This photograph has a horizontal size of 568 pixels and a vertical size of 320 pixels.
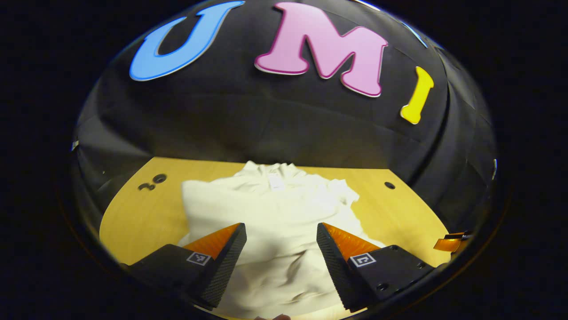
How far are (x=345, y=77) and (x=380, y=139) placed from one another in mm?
298

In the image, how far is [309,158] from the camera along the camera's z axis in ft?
1.544

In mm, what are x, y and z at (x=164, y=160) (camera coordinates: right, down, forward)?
(-465, -11, 411)

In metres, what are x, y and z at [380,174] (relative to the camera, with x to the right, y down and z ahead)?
(0.431, 0.060, 0.527)

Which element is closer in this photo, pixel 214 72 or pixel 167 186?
pixel 214 72

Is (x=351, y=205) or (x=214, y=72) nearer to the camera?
(x=214, y=72)

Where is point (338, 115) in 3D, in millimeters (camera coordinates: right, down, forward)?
(152, -148, 351)

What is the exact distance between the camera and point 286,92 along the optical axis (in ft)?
0.958

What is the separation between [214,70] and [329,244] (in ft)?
1.266

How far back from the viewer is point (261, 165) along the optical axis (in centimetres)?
46.4

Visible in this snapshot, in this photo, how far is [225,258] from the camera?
69mm

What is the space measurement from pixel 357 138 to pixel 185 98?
1.726 ft

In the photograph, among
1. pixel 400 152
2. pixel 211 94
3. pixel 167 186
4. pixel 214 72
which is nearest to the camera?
pixel 214 72

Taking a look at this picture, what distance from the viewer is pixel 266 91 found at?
28.5 centimetres

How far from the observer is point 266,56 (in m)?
0.217

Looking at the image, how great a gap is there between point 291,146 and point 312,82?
0.724 feet

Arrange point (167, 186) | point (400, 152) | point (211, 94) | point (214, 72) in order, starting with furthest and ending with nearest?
1. point (400, 152)
2. point (167, 186)
3. point (211, 94)
4. point (214, 72)

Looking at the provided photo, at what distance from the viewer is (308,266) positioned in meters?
0.165

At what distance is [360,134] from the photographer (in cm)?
40.6

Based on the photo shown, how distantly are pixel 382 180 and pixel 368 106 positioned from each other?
0.353 metres

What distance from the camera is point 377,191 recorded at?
1.350 ft

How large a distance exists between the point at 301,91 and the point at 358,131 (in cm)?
23.9

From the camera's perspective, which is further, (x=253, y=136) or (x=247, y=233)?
(x=253, y=136)
